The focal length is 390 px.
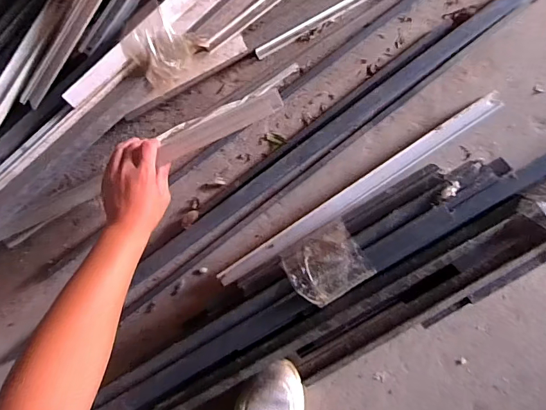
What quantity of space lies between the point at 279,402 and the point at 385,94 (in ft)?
1.677

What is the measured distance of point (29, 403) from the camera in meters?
0.357

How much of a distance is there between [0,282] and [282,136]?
590 millimetres

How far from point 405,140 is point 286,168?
19.5 centimetres

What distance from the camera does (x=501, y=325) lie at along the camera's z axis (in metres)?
0.602

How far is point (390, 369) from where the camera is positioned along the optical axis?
62.2cm

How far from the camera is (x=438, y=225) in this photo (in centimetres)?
53.5

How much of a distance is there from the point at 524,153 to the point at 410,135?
0.174 meters

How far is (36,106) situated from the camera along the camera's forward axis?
606 millimetres

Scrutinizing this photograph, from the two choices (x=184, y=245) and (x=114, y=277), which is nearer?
(x=114, y=277)

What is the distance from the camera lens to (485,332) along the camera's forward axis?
60.7cm

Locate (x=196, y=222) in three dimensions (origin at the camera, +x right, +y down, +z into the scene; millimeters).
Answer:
(-127, 28, 638)

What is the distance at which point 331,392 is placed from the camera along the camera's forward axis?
2.083 feet

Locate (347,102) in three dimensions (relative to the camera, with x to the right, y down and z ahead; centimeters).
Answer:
(11.9, -16.4, 61.9)

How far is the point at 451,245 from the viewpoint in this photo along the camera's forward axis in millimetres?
543

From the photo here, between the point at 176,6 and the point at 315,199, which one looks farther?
the point at 315,199

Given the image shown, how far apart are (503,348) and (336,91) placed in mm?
482

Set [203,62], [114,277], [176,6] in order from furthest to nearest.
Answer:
[203,62] > [176,6] > [114,277]

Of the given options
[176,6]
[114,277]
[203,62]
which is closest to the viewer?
[114,277]

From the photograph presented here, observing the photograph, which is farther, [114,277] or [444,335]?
[444,335]

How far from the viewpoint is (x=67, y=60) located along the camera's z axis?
604 mm

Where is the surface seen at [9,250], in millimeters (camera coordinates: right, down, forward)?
(-485, 85, 714)

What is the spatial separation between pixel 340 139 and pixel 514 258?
0.300m
